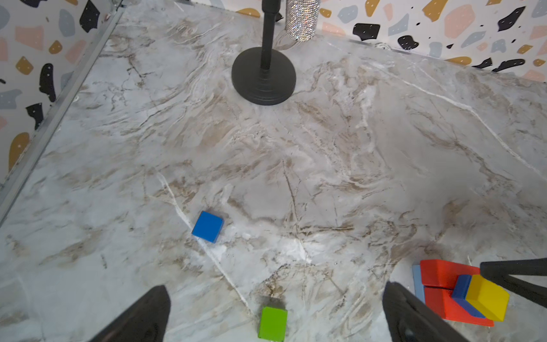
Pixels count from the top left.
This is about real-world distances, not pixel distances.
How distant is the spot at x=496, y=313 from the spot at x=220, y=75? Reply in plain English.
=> The 3D distance between the spot at x=220, y=75 and the spot at x=496, y=313 comes to 468 mm.
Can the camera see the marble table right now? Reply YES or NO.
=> YES.
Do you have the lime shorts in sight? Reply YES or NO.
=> NO.
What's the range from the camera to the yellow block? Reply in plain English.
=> The z-distance from the camera to the yellow block is 218 mm.
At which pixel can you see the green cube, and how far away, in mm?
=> x=272, y=323, 243 mm
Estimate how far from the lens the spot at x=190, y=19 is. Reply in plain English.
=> Judging by eye, the spot at x=190, y=19 is 429 mm from the camera.
